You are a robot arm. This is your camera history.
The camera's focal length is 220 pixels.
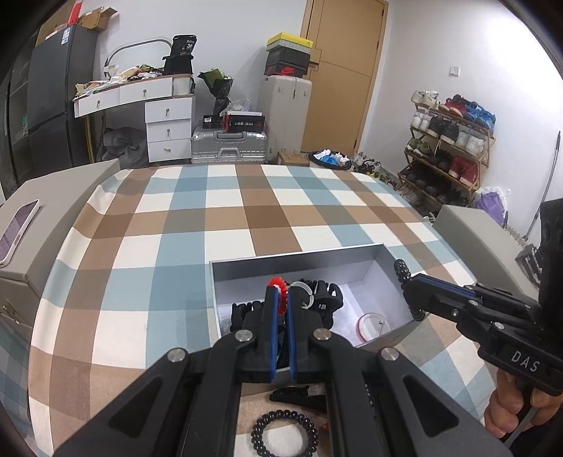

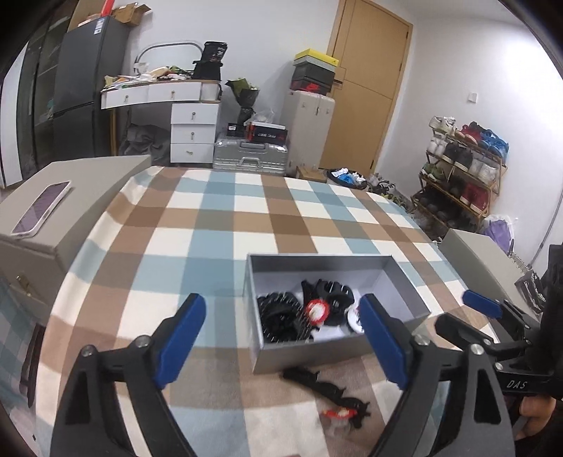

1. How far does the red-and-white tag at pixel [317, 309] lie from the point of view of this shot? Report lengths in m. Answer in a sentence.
As far as I can tell, the red-and-white tag at pixel [317, 309] is 0.20 m from the camera.
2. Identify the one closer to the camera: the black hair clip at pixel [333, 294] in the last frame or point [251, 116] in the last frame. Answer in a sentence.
For the black hair clip at pixel [333, 294] in the last frame versus point [251, 116] in the last frame, closer to the camera is the black hair clip at pixel [333, 294] in the last frame.
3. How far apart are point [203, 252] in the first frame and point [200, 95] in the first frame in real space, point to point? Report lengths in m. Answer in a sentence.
The distance separating point [203, 252] in the first frame and point [200, 95] in the first frame is roughly 1.79 m.
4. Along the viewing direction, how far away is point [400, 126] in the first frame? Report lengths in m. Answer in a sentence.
In camera coordinates, point [400, 126] in the first frame has a depth of 1.68 m.
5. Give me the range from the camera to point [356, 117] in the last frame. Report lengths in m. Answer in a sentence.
The photo places point [356, 117] in the last frame at a depth of 1.89 m.
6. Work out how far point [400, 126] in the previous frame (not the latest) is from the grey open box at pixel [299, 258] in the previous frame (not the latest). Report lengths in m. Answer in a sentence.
Taking depth into account, point [400, 126] in the previous frame (not the latest) and the grey open box at pixel [299, 258] in the previous frame (not the latest) are 2.18 m apart.
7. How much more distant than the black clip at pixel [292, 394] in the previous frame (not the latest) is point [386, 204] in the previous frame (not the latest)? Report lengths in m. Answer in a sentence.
The depth offset of point [386, 204] in the previous frame (not the latest) relative to the black clip at pixel [292, 394] in the previous frame (not the latest) is 0.32 m.
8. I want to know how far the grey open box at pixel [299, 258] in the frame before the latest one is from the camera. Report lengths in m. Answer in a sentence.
Seen from the camera, the grey open box at pixel [299, 258] in the frame before the latest one lies at a depth of 0.20 m.
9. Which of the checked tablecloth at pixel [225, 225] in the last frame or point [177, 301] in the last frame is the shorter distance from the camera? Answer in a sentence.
When the checked tablecloth at pixel [225, 225] in the last frame and point [177, 301] in the last frame are compared by distance to the camera, the closer is point [177, 301] in the last frame.
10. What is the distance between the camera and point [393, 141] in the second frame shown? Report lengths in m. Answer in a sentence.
From where the picture was taken, point [393, 141] in the second frame shown is about 2.02 m away.
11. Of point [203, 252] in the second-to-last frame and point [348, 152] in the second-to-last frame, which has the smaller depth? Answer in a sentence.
Point [203, 252] in the second-to-last frame and point [348, 152] in the second-to-last frame differ in depth, and the closer of them is point [203, 252] in the second-to-last frame.
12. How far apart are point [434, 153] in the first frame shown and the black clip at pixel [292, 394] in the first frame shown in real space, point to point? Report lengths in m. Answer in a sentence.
The 3D distance between point [434, 153] in the first frame shown and the black clip at pixel [292, 394] in the first frame shown comes to 1.72 m.
